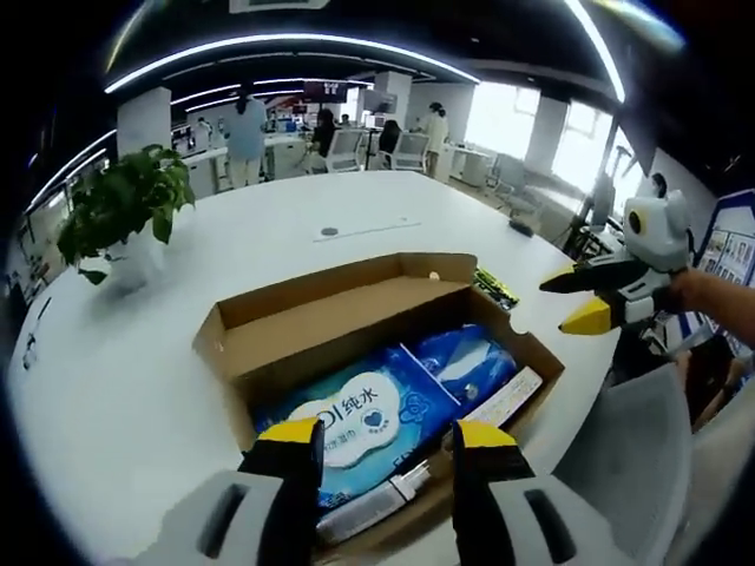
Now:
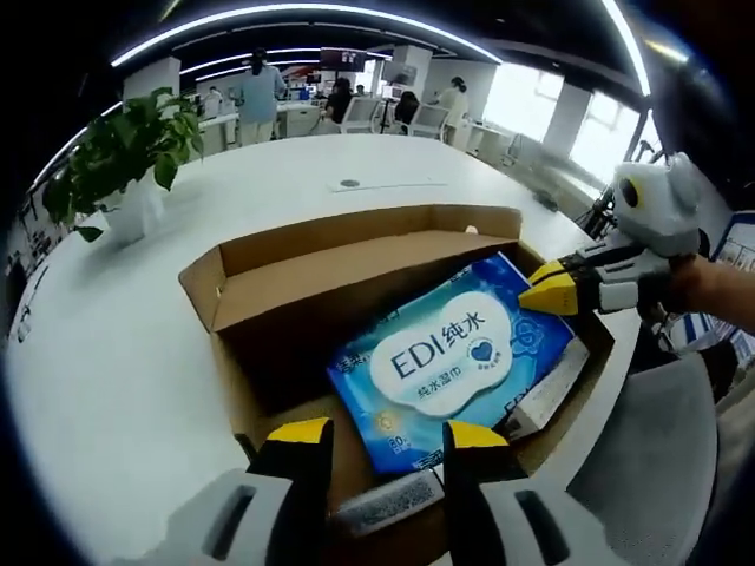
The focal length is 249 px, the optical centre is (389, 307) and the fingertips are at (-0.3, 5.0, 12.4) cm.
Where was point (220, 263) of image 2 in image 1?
[219, 319]
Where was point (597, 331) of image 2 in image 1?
[546, 361]
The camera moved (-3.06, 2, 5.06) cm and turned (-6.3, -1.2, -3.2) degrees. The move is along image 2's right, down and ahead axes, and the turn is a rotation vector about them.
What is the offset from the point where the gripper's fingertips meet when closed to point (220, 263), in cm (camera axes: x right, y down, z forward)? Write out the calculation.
In image 1: (219, 319)
Lens distortion: too large to triangulate
Estimated depth ~ 21.2 cm
Right of the camera ~ -17.6 cm
Down from the camera ~ -4.6 cm
From the fingertips = (right, down, depth) - fingertips = (-17.6, -4.6, 21.2) - (-0.3, 5.0, 12.4) = (-17.3, -9.6, 8.8) cm
Between the fingers? no
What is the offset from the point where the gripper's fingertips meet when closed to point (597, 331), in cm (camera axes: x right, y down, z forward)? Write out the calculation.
In image 1: (546, 361)
Lens distortion: too large to triangulate
Estimated depth ~ 18.1 cm
Right of the camera ~ 20.6 cm
Down from the camera ~ 2.4 cm
From the fingertips = (right, down, depth) - fingertips = (20.6, 2.4, 18.1) - (-0.3, 5.0, 12.4) = (20.9, -2.6, 5.7) cm
Between the fingers? no
